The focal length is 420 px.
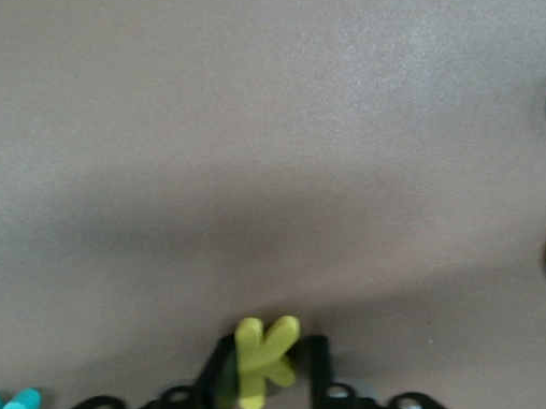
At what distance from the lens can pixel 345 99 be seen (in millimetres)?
140

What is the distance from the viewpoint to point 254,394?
0.497 ft

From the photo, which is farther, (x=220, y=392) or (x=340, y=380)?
(x=340, y=380)

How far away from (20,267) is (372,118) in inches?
5.31

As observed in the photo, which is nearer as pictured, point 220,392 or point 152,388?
point 220,392

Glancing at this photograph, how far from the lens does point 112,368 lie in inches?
6.25

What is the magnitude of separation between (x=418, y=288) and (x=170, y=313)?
3.59 inches

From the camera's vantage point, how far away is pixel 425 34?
0.443 ft

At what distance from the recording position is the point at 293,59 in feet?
0.453

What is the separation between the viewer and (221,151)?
0.473 feet

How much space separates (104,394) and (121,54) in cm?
12.4

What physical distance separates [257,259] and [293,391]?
0.054 meters

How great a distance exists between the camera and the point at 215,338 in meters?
0.155

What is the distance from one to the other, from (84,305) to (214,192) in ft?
0.209

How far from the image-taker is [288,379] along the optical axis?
0.152 metres

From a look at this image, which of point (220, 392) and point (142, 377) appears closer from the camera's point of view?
point (220, 392)

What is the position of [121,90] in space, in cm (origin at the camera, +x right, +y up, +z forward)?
(-5.0, 3.8, 14.2)

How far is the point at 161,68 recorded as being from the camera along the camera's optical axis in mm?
140

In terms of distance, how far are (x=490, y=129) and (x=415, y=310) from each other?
2.77 inches

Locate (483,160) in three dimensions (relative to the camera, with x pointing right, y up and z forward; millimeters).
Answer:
(74, 15, 141)

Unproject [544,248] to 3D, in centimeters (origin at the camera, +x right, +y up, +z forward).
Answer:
(9.9, -1.6, 14.5)
